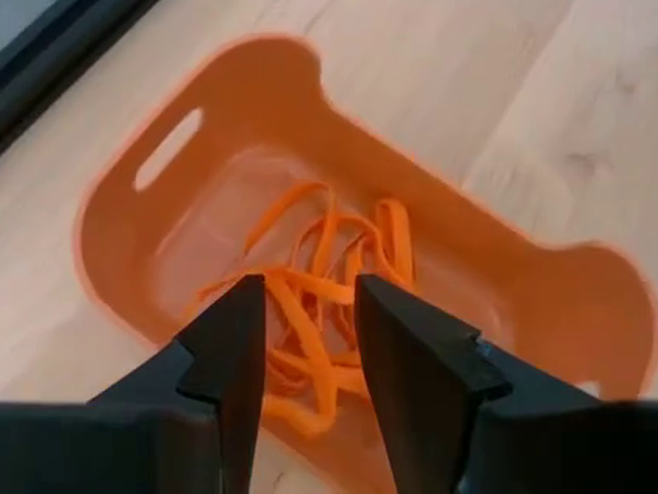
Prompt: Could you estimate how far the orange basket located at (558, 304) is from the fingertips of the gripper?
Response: Around 0.108 meters to the orange basket located at (558, 304).

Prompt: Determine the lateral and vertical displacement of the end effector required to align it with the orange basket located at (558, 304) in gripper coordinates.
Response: The alignment correction needed for the orange basket located at (558, 304) in the gripper's own frame is 0.089 meters right and 0.030 meters down.

